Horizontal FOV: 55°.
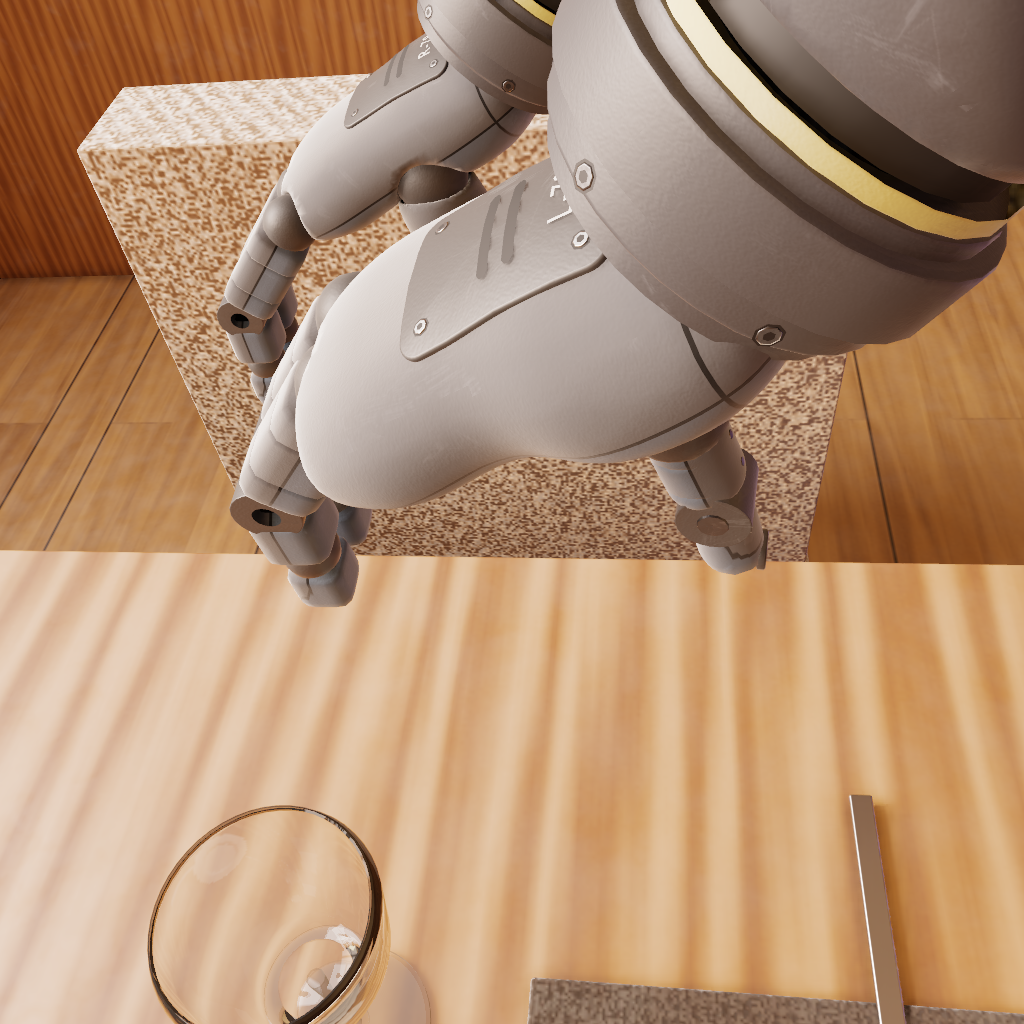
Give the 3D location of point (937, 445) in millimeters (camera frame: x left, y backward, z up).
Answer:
(-725, -1660, 113)

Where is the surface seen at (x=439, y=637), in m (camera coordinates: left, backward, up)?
(0.045, -0.609, -0.078)

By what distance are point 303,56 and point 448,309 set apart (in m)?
1.902

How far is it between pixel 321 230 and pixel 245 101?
43.3 cm

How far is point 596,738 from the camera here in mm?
553

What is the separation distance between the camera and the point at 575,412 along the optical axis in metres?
0.137

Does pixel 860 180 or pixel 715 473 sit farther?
pixel 715 473

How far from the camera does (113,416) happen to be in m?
1.928

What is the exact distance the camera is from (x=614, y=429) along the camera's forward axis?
13.6cm

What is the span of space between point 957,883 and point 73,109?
208.3 centimetres

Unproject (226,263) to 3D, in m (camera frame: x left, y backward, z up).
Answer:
(0.210, -0.715, 0.182)

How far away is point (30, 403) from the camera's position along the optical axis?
6.498 ft

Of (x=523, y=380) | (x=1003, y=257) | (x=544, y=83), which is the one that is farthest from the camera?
(x=1003, y=257)

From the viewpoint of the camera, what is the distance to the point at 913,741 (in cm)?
53.3

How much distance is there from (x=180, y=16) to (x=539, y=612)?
5.407 ft

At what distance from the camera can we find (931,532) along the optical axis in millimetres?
1541

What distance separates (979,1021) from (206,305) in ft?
2.183

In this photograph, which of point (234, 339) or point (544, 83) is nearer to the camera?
point (544, 83)

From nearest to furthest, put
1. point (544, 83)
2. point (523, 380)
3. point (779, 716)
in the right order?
point (523, 380) < point (544, 83) < point (779, 716)

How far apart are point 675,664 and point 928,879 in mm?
172

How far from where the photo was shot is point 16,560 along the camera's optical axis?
688 millimetres

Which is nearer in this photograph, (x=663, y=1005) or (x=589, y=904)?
(x=663, y=1005)

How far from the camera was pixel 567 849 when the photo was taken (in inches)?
20.18
